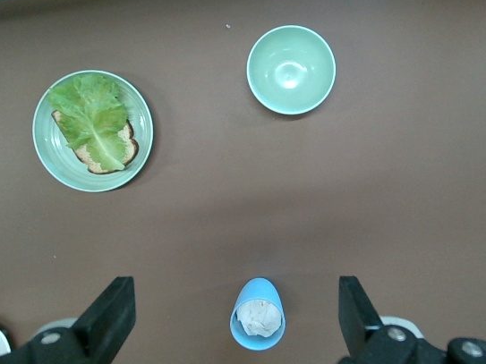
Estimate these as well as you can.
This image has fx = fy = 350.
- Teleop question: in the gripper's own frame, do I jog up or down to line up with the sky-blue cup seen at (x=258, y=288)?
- Down
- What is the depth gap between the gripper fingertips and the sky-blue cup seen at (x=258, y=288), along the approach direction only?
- Approximately 36.0 centimeters
